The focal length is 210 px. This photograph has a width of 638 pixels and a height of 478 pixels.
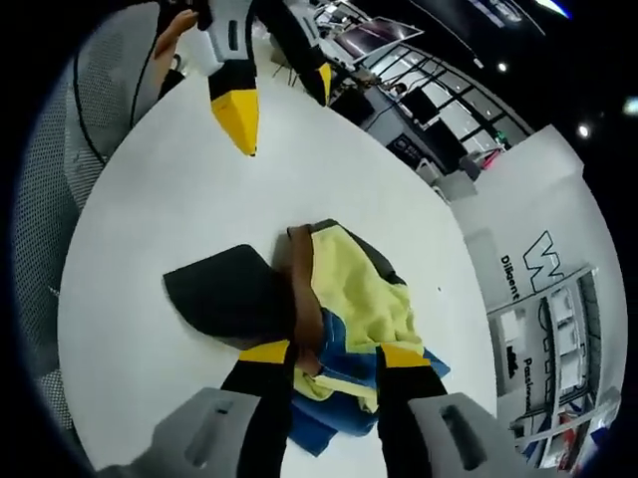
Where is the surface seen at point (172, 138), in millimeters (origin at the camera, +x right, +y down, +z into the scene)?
(-180, -126, 163)

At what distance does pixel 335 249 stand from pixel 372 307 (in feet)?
0.204

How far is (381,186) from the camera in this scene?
0.441 meters

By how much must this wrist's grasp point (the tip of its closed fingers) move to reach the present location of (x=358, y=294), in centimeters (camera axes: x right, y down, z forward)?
(1.3, -1.6, 5.3)

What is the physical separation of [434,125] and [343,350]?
157.27 inches

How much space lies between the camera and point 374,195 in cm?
39.5

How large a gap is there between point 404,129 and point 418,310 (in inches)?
79.00

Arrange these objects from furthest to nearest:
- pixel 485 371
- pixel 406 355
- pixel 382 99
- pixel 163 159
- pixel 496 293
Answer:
1. pixel 382 99
2. pixel 496 293
3. pixel 485 371
4. pixel 163 159
5. pixel 406 355

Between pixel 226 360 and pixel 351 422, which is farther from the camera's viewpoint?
pixel 351 422

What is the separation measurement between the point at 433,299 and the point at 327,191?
297 millimetres

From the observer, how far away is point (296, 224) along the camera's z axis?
23.4cm

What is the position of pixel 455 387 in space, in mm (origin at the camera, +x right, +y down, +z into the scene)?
(267, 298, 321)

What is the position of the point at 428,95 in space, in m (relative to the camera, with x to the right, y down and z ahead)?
(2.084, -3.327, 3.240)

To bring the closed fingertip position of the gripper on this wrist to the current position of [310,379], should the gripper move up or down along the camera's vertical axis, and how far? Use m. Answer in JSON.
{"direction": "down", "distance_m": 0.054}

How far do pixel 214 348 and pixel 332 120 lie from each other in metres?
0.514

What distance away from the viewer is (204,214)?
0.165 metres

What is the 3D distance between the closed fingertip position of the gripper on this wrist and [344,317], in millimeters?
39

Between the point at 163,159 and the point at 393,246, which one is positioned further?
the point at 393,246

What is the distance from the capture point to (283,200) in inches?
9.32

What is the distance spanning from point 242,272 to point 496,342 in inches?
84.92

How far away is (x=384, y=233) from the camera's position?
1.162 feet

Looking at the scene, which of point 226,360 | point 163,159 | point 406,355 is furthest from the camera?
point 163,159

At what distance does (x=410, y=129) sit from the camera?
1750 millimetres

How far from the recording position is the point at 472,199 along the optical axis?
2.097 metres

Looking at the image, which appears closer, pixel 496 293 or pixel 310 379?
pixel 310 379

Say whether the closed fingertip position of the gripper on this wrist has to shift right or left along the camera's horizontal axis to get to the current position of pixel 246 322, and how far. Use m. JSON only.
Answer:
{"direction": "left", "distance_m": 0.071}

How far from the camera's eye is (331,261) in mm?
187
